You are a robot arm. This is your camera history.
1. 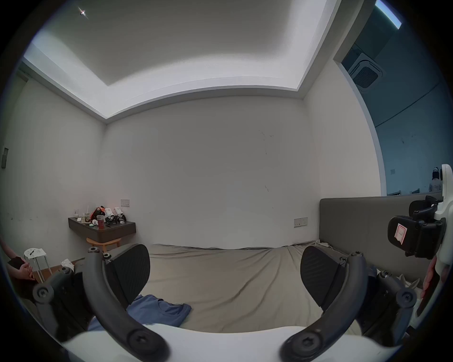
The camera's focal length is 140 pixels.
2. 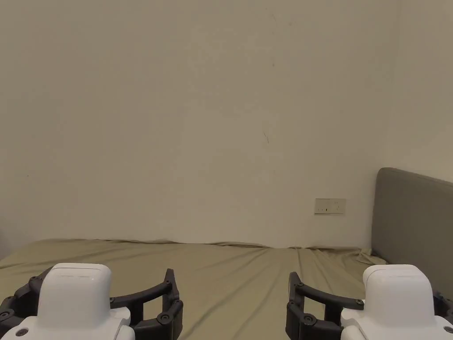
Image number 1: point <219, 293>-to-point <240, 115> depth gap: 0.91 m
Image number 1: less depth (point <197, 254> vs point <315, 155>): Point <197, 254>
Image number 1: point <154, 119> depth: 1.59 m
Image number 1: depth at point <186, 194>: 1.43 m
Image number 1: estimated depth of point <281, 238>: 1.31 m
